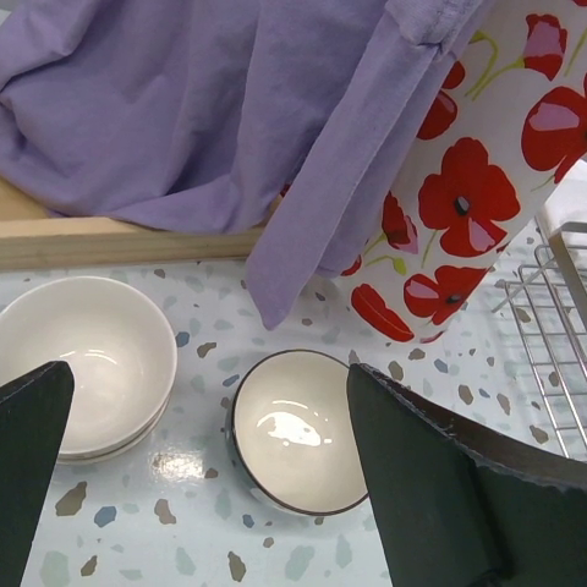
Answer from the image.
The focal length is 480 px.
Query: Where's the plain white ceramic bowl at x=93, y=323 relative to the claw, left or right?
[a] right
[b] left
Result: [b]
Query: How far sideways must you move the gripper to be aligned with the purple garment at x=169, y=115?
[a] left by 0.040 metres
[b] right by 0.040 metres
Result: [a]
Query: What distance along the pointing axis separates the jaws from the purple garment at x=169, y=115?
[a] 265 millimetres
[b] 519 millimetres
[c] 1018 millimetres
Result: [a]
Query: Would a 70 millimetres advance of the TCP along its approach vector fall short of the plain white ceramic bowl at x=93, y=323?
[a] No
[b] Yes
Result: [b]
